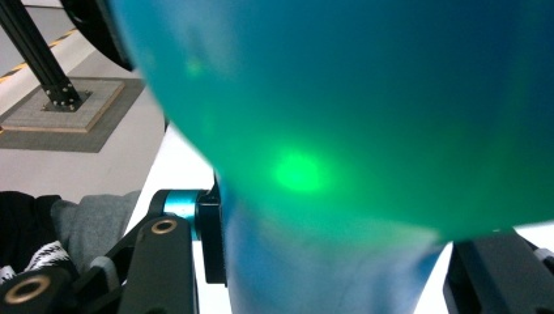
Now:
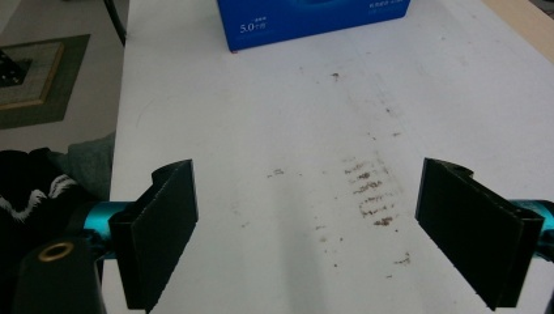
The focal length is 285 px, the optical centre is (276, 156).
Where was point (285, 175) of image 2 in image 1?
out of view
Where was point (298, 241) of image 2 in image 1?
out of view
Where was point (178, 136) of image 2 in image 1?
hidden
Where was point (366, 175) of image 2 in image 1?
out of view
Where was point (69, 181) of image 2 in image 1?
[58, 253]
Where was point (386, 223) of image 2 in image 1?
out of view
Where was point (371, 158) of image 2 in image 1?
out of view
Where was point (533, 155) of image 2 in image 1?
out of view
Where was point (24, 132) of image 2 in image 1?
[59, 157]
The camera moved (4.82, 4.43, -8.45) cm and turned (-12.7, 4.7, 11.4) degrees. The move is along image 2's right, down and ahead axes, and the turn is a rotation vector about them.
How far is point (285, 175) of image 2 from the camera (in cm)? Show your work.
In image 1: out of view, so can't triangulate
Estimated depth ~ 27.4 cm
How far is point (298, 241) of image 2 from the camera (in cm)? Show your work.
In image 1: out of view, so can't triangulate
Estimated depth ~ 24.1 cm
